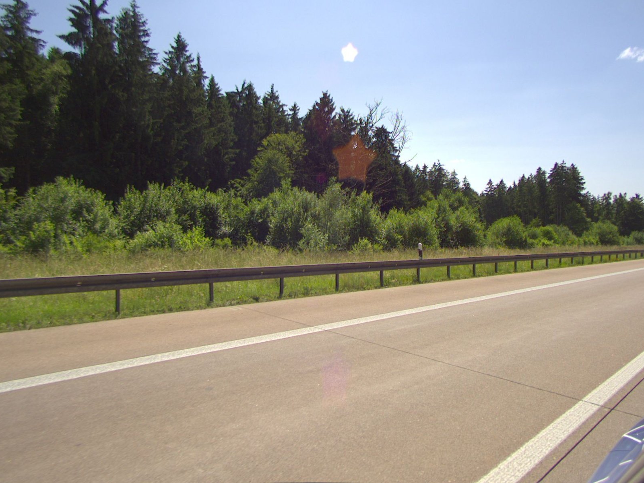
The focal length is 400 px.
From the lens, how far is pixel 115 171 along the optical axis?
38.1 metres

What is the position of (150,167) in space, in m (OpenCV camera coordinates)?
(-17.84, -7.39, 41.15)

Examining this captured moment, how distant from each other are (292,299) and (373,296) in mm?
2082

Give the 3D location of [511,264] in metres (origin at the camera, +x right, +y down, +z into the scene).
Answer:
(10.43, 1.22, 22.16)

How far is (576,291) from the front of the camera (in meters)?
11.3

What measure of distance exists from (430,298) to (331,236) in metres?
25.3

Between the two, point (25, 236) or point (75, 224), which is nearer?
point (25, 236)

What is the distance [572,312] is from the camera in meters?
8.10

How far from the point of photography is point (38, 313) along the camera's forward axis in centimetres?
758

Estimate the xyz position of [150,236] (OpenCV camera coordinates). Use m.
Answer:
(-10.40, -0.29, 23.98)

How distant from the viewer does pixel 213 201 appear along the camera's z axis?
37.5 meters

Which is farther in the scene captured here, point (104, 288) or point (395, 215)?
point (395, 215)

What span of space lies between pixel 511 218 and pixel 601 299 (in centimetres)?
6264

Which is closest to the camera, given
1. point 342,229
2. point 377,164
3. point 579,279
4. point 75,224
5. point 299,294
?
point 299,294

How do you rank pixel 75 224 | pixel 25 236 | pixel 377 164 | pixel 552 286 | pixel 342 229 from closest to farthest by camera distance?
pixel 552 286 → pixel 25 236 → pixel 75 224 → pixel 342 229 → pixel 377 164

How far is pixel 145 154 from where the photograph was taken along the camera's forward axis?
39.0 meters

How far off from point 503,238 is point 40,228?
2203 inches

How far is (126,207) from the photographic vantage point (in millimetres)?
30151

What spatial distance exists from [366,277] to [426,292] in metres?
2.92

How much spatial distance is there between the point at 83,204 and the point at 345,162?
37.4 metres

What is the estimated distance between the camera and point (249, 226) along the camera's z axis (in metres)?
40.6

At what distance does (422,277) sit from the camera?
14.6 meters

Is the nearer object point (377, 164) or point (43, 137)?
point (43, 137)
